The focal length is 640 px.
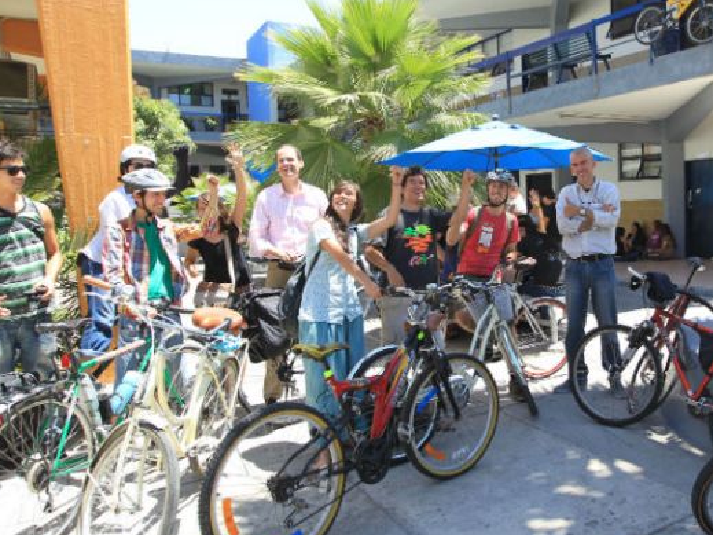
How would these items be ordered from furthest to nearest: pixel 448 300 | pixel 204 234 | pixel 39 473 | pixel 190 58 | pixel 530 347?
pixel 190 58
pixel 530 347
pixel 204 234
pixel 448 300
pixel 39 473

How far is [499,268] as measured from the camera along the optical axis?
5.15 m

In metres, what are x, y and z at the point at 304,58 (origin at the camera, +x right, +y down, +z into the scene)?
(-0.70, -2.80, 8.56)

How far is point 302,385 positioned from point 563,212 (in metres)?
2.58

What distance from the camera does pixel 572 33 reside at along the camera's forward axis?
1140 cm

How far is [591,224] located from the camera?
15.0 ft

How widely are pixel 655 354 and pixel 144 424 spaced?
3.11 metres

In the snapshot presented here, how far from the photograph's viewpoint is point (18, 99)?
30.0ft

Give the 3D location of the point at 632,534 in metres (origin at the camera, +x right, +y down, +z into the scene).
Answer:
(1.30, 1.25, 2.99)

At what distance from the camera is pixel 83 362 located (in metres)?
3.14

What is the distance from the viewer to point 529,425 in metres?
4.37

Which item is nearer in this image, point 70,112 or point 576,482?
point 576,482

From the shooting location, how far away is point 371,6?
7953 mm

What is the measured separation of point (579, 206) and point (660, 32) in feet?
24.9

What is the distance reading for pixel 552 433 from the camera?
165 inches

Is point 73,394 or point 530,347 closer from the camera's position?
point 73,394

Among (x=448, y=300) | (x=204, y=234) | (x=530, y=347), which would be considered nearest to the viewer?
(x=448, y=300)

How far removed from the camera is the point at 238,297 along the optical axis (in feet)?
14.5

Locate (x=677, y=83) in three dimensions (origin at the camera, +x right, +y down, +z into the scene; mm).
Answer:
(5042, -2886, 9680)

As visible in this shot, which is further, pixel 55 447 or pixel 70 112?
pixel 70 112

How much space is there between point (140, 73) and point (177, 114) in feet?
27.4

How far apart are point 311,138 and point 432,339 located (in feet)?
16.4

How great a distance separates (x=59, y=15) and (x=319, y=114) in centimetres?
400
